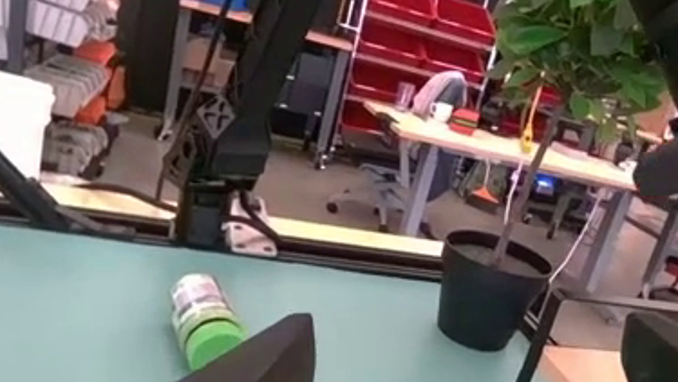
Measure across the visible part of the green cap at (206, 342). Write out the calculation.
Real size ≈ 4.2 cm
Edges: (186, 355), (237, 324)
Apparent size = √((237 − 186)² + (355 − 324)²) = 60 px
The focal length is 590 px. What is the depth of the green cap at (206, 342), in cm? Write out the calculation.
Distance = focal length × real size / apparent size = 590 × 4.2 / 60 = 41.3 cm
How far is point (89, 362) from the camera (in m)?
0.42
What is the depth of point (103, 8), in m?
2.40
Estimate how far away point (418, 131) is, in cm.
254.3
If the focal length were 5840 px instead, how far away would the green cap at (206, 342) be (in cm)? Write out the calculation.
Distance = focal length × real size / apparent size = 5840 × 4.2 / 60 = 408.8 cm
